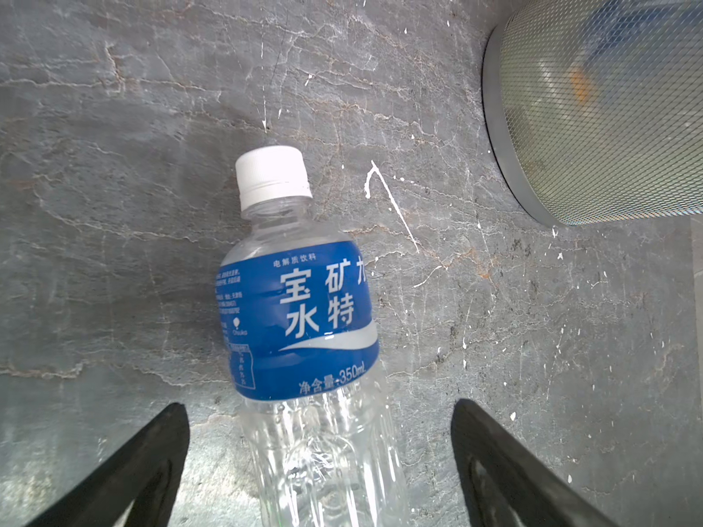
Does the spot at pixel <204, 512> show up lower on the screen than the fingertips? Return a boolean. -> true
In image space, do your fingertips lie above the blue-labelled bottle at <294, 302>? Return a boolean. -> false
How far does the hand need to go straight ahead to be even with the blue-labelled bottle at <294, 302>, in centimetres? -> approx. 2.1 centimetres
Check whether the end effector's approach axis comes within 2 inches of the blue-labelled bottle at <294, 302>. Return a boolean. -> true
